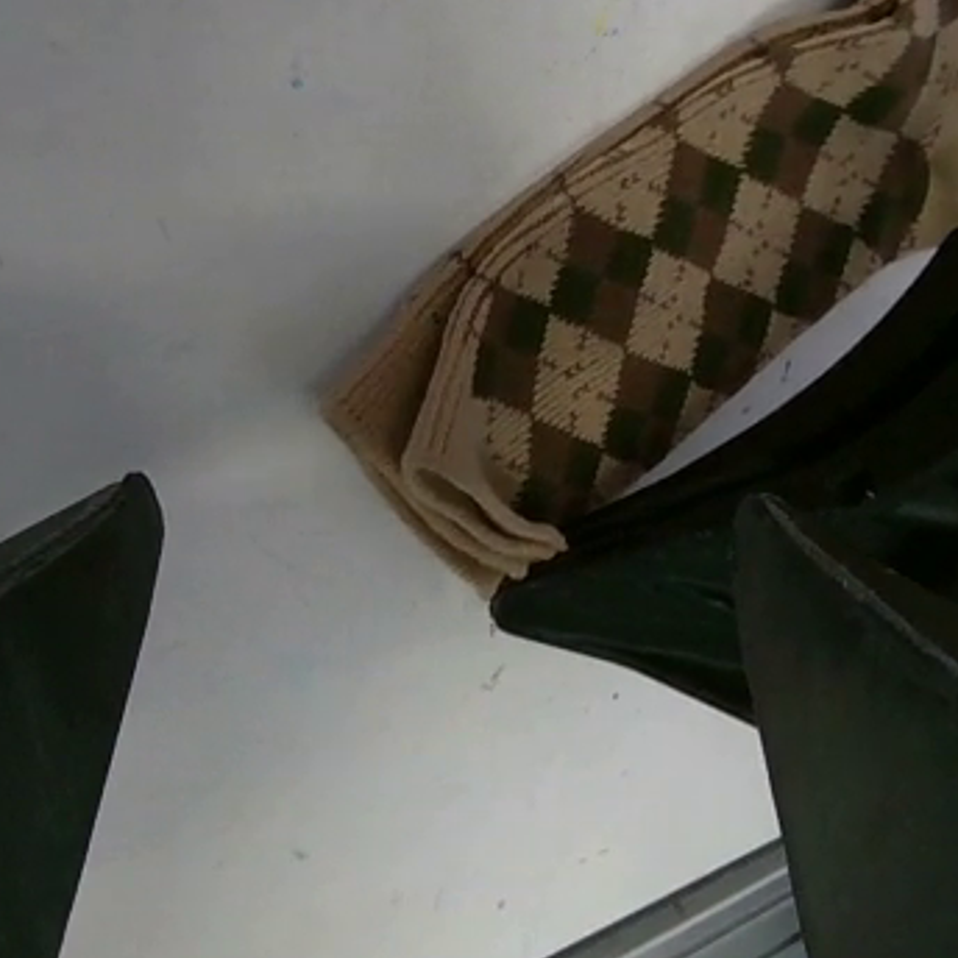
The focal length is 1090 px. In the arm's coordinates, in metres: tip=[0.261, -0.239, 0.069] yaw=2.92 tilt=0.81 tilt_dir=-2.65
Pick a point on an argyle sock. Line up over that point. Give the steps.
Argyle sock: at (714, 238)
Spot straight below the gripper: (247, 383)
Error right in the image ~ 0.105 m
Error up in the image ~ 0.012 m
Image right, in the arm's axes = (cos(yaw), sin(yaw)) = (cos(2.92), sin(2.92)) = (-0.976, 0.220)
Image up, in the arm's axes = (-sin(yaw), cos(yaw)) = (-0.220, -0.976)
Move = error right * image right + error up * image up = 0.105 * (-0.976, 0.220) + 0.012 * (-0.220, -0.976) = (-0.105, 0.011) m
Goal = tip + move = (0.261, -0.239) + (-0.105, 0.011) = (0.156, -0.228) m
Length of the move = sqrt((-0.105)**2 + 0.011**2) = 0.106 m
Lined up already (within 0.02 m)? 0.106 >= 0.02, so no
